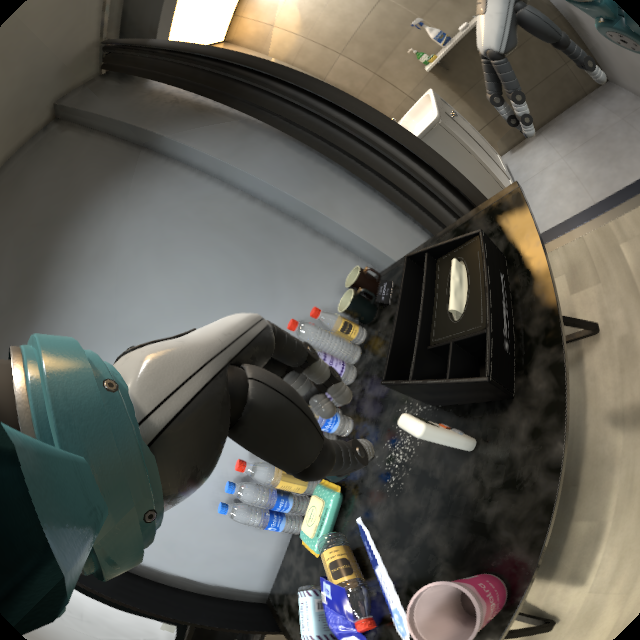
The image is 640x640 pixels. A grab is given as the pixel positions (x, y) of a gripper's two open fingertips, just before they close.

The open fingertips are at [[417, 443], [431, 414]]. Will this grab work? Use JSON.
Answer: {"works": true}

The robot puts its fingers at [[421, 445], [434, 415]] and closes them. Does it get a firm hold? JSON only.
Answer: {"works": true}

